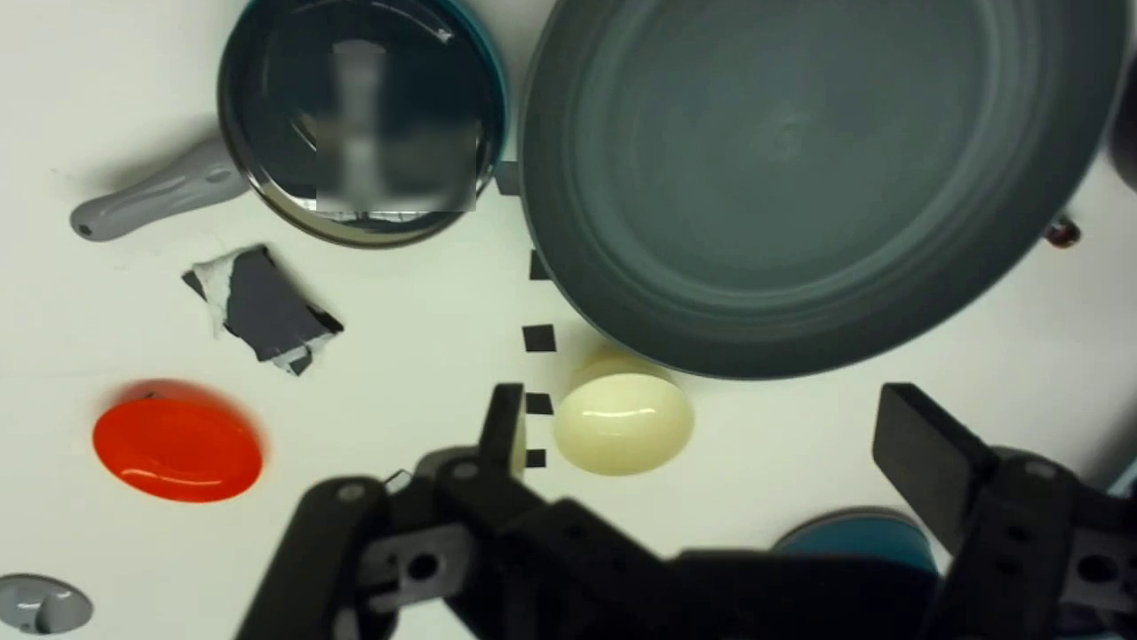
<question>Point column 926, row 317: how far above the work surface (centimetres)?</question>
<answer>about 4.9 centimetres</answer>
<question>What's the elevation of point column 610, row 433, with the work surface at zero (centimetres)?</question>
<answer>about 2.3 centimetres</answer>
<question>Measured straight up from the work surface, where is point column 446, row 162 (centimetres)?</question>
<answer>about 2.7 centimetres</answer>
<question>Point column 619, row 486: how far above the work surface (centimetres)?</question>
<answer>about 0.0 centimetres</answer>
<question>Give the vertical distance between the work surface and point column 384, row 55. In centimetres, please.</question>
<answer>about 2.5 centimetres</answer>
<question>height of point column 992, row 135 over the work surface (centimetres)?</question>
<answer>about 2.5 centimetres</answer>
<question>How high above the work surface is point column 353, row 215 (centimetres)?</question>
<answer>about 2.9 centimetres</answer>
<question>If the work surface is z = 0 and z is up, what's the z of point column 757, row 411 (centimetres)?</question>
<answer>about 0.0 centimetres</answer>
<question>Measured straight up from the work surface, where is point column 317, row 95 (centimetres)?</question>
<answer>about 2.7 centimetres</answer>
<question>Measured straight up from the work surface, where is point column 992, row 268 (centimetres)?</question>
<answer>about 5.3 centimetres</answer>
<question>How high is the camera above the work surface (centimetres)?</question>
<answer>about 30.2 centimetres</answer>
